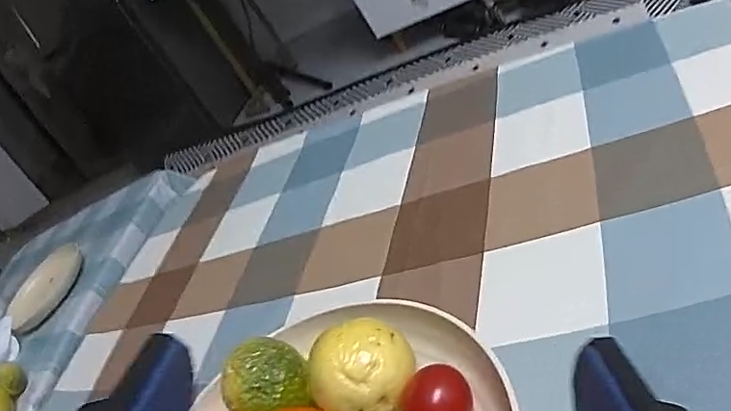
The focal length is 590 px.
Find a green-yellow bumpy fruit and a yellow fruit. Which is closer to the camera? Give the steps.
Green-yellow bumpy fruit: at (267, 380), depth ≈ 27.5 cm
Yellow fruit: at (363, 371), depth ≈ 24.7 cm
Comparison: 24.7 < 27.5
Closer to the camera: yellow fruit
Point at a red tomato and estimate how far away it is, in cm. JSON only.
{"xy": [438, 399], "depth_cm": 23.4}
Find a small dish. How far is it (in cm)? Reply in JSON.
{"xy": [45, 289], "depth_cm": 92.5}
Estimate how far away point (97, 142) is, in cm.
264.5
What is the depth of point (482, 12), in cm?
206.3
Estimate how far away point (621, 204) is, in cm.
30.3
